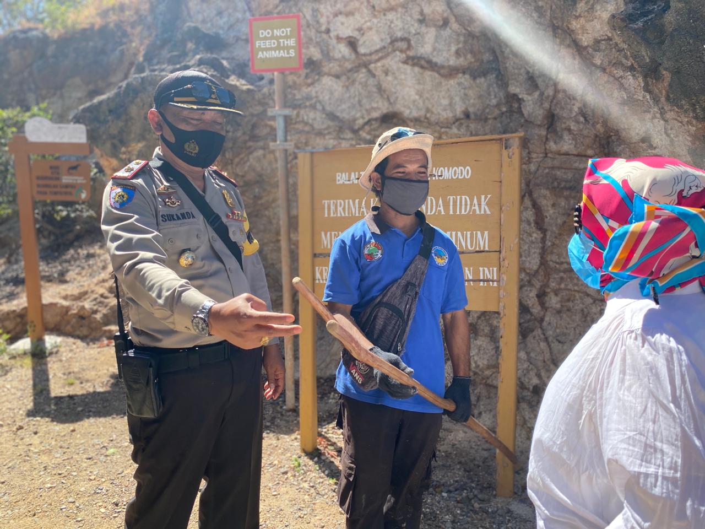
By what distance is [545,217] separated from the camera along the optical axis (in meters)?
4.02

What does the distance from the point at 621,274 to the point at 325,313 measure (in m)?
1.09

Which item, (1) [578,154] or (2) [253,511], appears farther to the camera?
(1) [578,154]

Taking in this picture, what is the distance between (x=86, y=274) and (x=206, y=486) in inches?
268

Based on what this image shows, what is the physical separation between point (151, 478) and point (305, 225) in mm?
2005

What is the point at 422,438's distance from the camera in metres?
2.34

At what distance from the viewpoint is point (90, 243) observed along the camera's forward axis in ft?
30.0

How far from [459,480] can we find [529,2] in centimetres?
343

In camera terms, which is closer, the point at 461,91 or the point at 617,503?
the point at 617,503

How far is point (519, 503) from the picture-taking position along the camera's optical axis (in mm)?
3256

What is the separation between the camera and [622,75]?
348cm

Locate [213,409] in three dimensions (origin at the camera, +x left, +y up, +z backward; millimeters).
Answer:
(569, -596, -2195)

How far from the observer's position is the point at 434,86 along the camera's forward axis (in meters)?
4.55

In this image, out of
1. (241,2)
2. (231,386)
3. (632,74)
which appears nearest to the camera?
(231,386)

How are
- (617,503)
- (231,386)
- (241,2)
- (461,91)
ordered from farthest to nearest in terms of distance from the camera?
(241,2), (461,91), (231,386), (617,503)

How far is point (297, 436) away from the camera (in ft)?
13.6

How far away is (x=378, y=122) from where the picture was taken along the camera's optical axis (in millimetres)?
4789

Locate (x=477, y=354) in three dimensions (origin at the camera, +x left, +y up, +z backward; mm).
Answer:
(-1004, -725, -4305)

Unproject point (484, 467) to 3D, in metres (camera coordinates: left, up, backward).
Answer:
(-0.92, -1.41, -3.73)

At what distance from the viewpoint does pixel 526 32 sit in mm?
3973

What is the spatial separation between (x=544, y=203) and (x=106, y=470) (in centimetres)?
369

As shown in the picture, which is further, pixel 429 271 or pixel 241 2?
pixel 241 2

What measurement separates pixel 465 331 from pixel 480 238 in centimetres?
94
